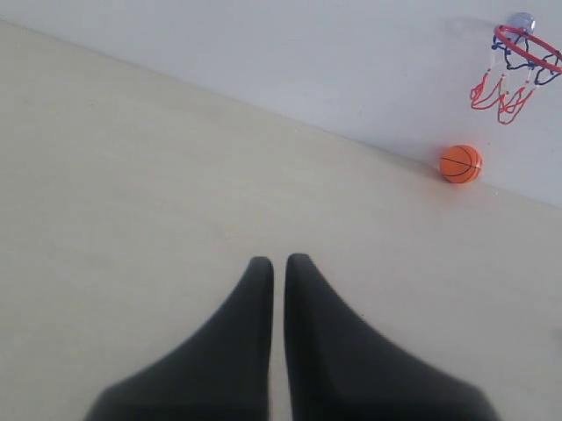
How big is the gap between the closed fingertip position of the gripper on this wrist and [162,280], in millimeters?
252

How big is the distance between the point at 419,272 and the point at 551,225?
34.2 centimetres

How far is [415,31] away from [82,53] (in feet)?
1.609

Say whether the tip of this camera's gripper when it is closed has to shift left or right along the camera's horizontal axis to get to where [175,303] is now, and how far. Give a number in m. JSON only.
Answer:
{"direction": "left", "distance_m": 0.082}

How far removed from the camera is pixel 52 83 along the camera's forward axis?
55.0 cm

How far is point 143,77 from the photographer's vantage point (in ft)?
2.160

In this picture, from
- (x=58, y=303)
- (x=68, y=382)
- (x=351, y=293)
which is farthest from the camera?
(x=351, y=293)

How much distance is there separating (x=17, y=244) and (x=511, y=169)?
68.8cm

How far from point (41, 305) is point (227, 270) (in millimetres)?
144

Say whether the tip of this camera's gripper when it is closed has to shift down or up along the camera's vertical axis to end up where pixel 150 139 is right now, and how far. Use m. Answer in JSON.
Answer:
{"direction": "up", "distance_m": 0.092}

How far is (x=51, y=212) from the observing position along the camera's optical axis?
369 millimetres

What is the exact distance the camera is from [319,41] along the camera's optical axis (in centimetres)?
62.4

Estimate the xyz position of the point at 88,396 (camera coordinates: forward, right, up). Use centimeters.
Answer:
(26.7, -11.7, -12.5)

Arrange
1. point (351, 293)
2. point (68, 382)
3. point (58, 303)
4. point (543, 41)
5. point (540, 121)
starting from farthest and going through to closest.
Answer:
point (540, 121) → point (543, 41) → point (351, 293) → point (58, 303) → point (68, 382)

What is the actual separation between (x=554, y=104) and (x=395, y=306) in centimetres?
43.4

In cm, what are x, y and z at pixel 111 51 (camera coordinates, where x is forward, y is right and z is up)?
(67.6, -25.9, 21.7)

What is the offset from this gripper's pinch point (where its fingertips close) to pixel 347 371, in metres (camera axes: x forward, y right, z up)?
(-0.057, 0.008, 0.006)

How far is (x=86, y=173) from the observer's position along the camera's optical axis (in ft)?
1.389

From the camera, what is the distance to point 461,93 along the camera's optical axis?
2.121ft

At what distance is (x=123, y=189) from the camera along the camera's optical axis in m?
0.423

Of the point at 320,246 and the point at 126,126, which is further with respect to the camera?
the point at 126,126

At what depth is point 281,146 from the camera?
2.008 ft

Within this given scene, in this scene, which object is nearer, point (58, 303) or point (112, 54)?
point (58, 303)

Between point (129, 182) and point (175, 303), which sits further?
point (129, 182)

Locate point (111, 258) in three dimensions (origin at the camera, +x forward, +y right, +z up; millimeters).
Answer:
(351, -135, -54)

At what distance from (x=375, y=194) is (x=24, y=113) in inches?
16.84

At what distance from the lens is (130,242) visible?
37.2 cm
